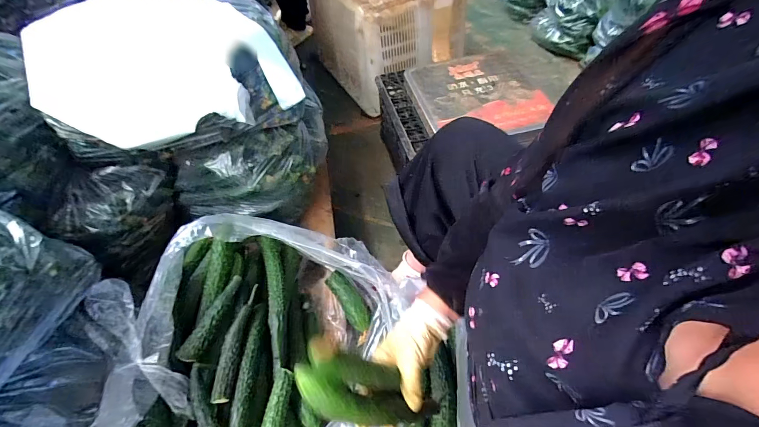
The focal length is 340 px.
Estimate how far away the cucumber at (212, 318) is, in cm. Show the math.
Endpoints: (240, 276), (183, 361)
Actual size ≈ 17.8 cm
Size in pixels = √((240 - 183)² + (361 - 276)²) = 102 px
Distance = focal length × actual size / size in pixels = 340 × 17.8 / 102 = 59.3 cm
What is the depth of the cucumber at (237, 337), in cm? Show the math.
Endpoints: (252, 287), (223, 403)
Actual size ≈ 20.3 cm
Size in pixels = √((252 - 223)² + (403 - 287)²) = 120 px
Distance = focal length × actual size / size in pixels = 340 × 20.3 / 120 = 57.5 cm
